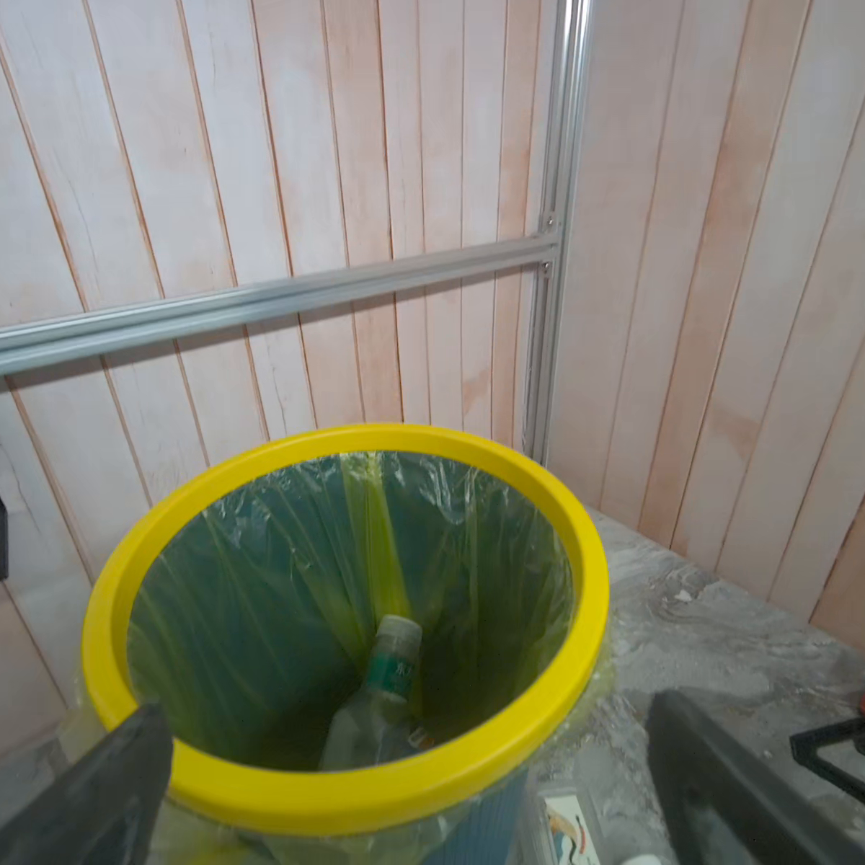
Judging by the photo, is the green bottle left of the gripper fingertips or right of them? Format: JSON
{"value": "left"}
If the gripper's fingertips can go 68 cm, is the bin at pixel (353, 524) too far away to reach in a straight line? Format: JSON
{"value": false}
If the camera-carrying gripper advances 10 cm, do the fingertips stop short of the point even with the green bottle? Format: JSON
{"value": true}
